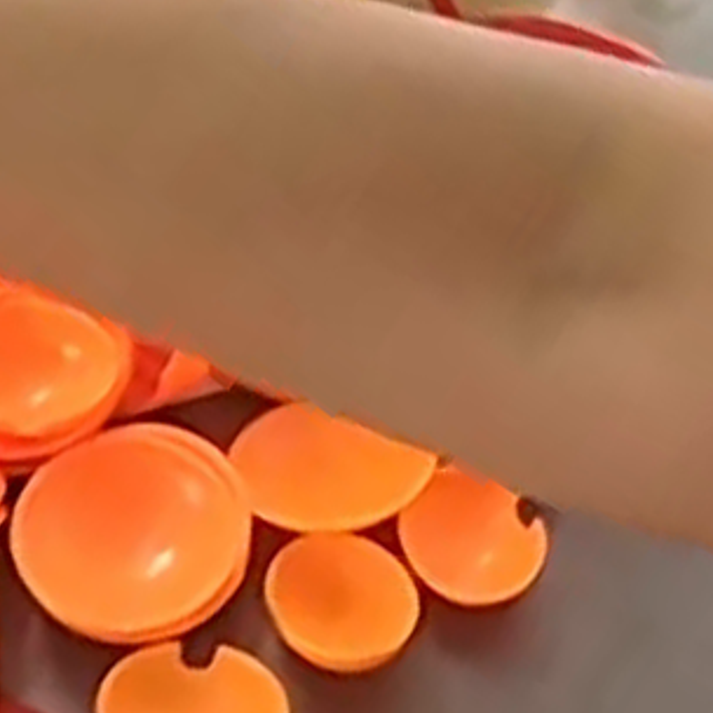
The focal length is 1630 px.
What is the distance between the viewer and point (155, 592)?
40.5cm

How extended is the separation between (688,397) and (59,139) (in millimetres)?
109

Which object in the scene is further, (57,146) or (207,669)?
(207,669)

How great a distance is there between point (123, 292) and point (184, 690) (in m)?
0.14

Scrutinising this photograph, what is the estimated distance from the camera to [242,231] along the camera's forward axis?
0.27 metres

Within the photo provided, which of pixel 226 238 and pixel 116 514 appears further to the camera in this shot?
pixel 116 514

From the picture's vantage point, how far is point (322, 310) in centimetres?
27.3

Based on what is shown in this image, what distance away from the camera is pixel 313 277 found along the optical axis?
0.27 meters

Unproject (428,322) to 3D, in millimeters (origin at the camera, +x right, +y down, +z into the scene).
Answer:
(12, -6, 268)

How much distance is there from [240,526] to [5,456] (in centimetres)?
6.2

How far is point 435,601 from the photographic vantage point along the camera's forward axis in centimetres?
41.7

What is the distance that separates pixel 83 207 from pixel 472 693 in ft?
0.62

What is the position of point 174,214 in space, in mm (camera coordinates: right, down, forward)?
(-30, -24, 270)

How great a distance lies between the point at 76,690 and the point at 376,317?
17.6 centimetres

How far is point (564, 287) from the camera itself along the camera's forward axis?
25.8 cm

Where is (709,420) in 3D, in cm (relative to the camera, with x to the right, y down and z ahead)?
(5.4, 1.0, 25.1)

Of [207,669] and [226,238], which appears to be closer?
[226,238]

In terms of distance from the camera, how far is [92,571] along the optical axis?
0.40 m

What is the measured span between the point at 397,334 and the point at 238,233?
3.1cm

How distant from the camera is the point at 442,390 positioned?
273 millimetres

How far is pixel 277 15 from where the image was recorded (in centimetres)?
26.9
